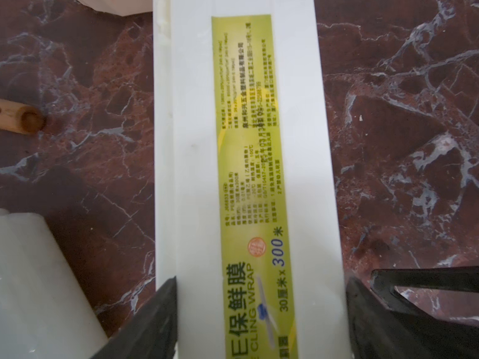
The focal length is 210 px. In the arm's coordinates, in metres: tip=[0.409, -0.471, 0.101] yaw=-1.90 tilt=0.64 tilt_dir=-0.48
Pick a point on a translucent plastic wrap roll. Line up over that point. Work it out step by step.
Translucent plastic wrap roll: pixel (30, 314)
Spot straight below the gripper: (264, 289)
Error right in the image ≈ -0.127 m
Error up in the image ≈ -0.019 m
Image right, in the arm's axes = (cos(yaw), sin(yaw)) = (cos(-1.90), sin(-1.90)) = (-0.323, -0.946)
Image up, in the arm's axes = (-sin(yaw), cos(yaw)) = (0.946, -0.323)
Move = error right * image right + error up * image up = -0.127 * (-0.323, -0.946) + (-0.019) * (0.946, -0.323) = (0.023, 0.126) m
Target = tip + move = (0.409, -0.471) + (0.023, 0.126) = (0.432, -0.345) m
Distance to move = sqrt(0.023^2 + 0.126^2) = 0.128 m
Lined up to begin with (within 0.02 m)? 0.128 >= 0.02, so no
